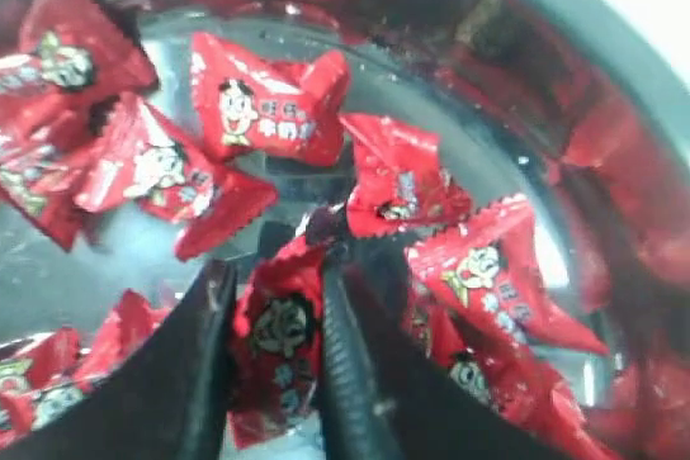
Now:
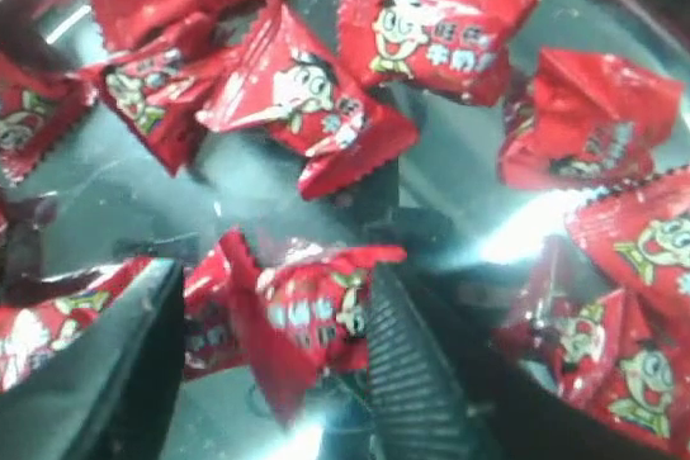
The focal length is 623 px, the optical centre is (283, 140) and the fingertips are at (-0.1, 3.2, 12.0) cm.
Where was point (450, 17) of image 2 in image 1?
[271, 95]
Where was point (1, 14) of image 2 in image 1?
out of view
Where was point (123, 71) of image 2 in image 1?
[7, 168]
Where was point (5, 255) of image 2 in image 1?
out of view
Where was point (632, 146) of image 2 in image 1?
[417, 191]
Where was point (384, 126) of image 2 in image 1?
[237, 191]
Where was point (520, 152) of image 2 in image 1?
[357, 202]
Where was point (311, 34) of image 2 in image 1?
[164, 120]
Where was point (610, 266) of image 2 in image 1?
[440, 293]
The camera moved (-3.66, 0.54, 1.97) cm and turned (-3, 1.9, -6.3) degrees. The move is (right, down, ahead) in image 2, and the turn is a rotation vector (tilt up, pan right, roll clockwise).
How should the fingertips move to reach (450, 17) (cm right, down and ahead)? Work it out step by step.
Match in image 1: (271, 95)
Lens distortion: small
Corrected for the turn = (271, 95) rotated by (3, -1.9, 6.3) degrees = (257, 60)
Parallax in x = 257 − 450 = -193 px
Pixels from centre = 257 − 283 = -26 px
Depth = (focal length × move right − pixels from centre × move ahead) / parallax = (623 × (-3.66) − (-26) × 1.97) / (-193) = (-2280.18 − (-51.22)) / (-193) = -2228.96 / (-193) = 11.5 cm
Right of the camera = (x − centre x) × depth / focal length = (450 − 283) × 11.5 / 623 = 3.1 cm
Down from the camera = (y − centre y) × depth / focal length = (17 − 140) × 11.5 / 623 = -2.3 cm
Offset = (right, down, depth) − fingertips = (3.1, -2.3, 11.5) − (-0.1, 3.2, 12.0) = (3.2, -5.5, -0.5) cm
Between the fingers? no
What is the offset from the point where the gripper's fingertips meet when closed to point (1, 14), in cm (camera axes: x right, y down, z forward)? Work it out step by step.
Match in image 1: out of view, so can't triangulate
Depth by eye ≈ 12.8 cm
Right of the camera = (x − centre x) × depth / focal length = (1 − 283) × 12.8 / 623 = -5.8 cm
Down from the camera = (y − centre y) × depth / focal length = (14 − 140) × 12.8 / 623 = -2.6 cm
Offset = (right, down, depth) − fingertips = (-5.8, -2.6, 12.8) − (-0.1, 3.2, 12.0) = (-5.7, -5.8, 0.8) cm
Between the fingers? no
